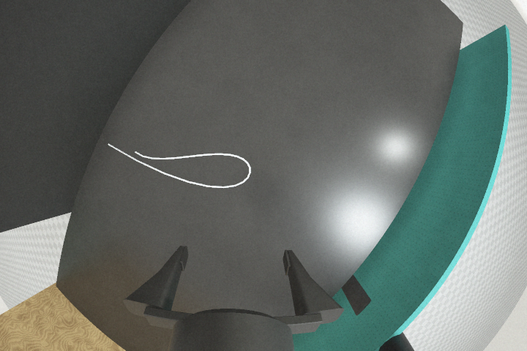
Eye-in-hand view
Q: The spot at pixel x=319, y=132: how far above or below the gripper axis, as the wrist camera sees it? Reply in plain English.
A: Estimate: 1.3in up.
Q: Along the gripper's forward direction, how far do the fingertips have left to the spot at pixel x=319, y=132? Reply in plain English.
A: Roughly 9.8in.
Q: What planar nudge makes the fingers point straight at the spot at pixel x=294, y=34? Reply in plain English.
A: That's 4.1in right and 8.6in up.
Q: From the tips of the fingers, how far is it to the spot at pixel x=296, y=181? Reply in plain English.
A: About 9.8in straight-line.
Q: Where does the spot at pixel x=319, y=132 sit, left or right, with respect to the gripper? Reply in plain English.
A: Right, as far as I can tell.
Q: gripper pushed 30in where it points... still short of the spot at pixel x=294, y=34?
A: no
